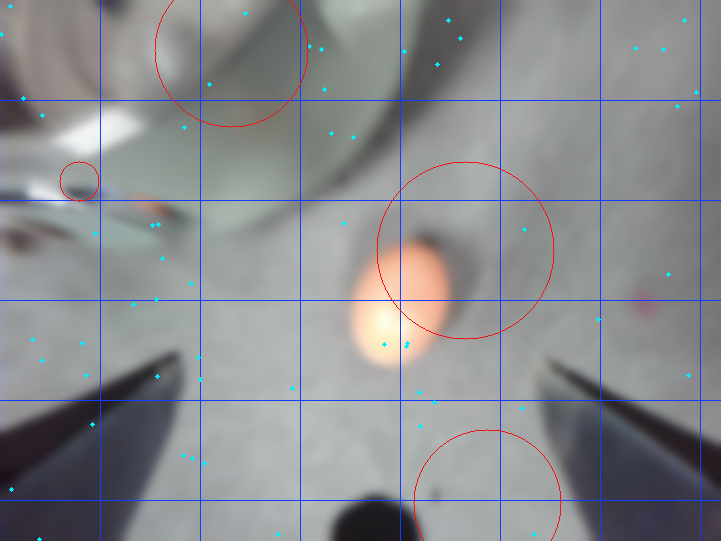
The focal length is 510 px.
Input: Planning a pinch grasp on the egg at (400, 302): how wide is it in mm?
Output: About 45 millimetres.
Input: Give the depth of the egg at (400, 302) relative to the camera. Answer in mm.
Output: Maybe 227 millimetres.
